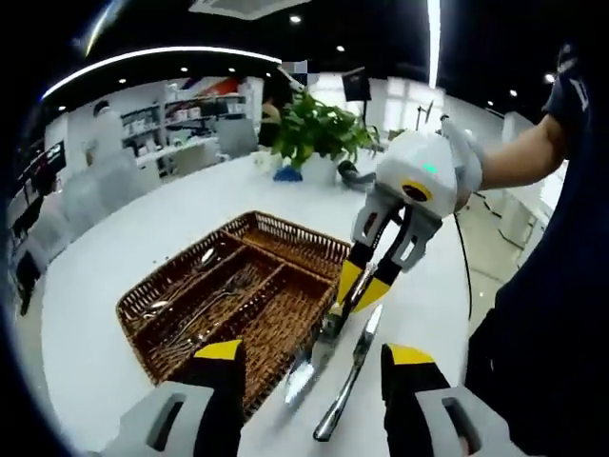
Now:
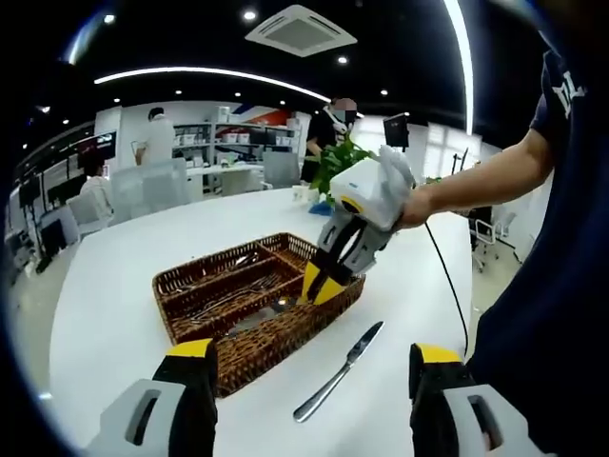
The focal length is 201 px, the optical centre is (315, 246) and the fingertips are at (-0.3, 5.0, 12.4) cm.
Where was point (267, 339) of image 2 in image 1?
[262, 355]
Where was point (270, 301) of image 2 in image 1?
[253, 305]
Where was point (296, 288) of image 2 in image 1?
[280, 281]
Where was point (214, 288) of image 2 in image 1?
[187, 300]
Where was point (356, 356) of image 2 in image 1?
[364, 354]
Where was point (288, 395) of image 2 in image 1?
[301, 416]
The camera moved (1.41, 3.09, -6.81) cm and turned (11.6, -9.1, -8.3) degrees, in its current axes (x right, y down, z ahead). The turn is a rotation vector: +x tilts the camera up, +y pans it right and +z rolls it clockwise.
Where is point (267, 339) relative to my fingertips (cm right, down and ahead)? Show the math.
Same point in image 1: (262, 355)
Lens distortion: large, but it mostly cancels out here
With the camera's turn undone = (262, 355) rotated by (-11.6, 9.1, 8.3) degrees = (270, 401)
Parallax in y = 401 − 339 = 62 px
Pixels from centre = 401 − 246 = 155 px
Depth = (focal length × move down − pixels from centre × move ahead) ÷ parallax = (201 × 3.09 − 155 × (-6.81)) ÷ 62 = (621.09 − (-1055.55)) ÷ 62 = 1676.64 ÷ 62 = 27.0 cm
Right of the camera ≈ -7.1 cm
Down from the camera ≈ 13.7 cm
Offset = (right, down, depth) − fingertips = (-7.1, 13.7, 27.0) − (-0.3, 5.0, 12.4) = (-6.8, 8.7, 14.6) cm
If I closed now, would that point be between the fingertips? no
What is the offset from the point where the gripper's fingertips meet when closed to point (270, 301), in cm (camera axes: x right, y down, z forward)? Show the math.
Same point in image 1: (253, 305)
Lens distortion: small
With the camera's turn undone = (253, 305) rotated by (-11.6, 9.1, 8.3) degrees = (272, 341)
Parallax in y = 341 − 301 = 40 px
Pixels from centre = 341 − 246 = 95 px
Depth = (focal length × move down − pixels from centre × move ahead) ÷ parallax = (201 × 3.09 − 95 × (-6.81)) ÷ 40 = (621.09 − (-646.95)) ÷ 40 = 1268.04 ÷ 40 = 31.7 cm
Right of the camera ≈ -7.5 cm
Down from the camera ≈ 9.0 cm
Offset = (right, down, depth) − fingertips = (-7.5, 9.0, 31.7) − (-0.3, 5.0, 12.4) = (-7.2, 4.0, 19.3) cm
If I closed now, would that point be between the fingertips? no
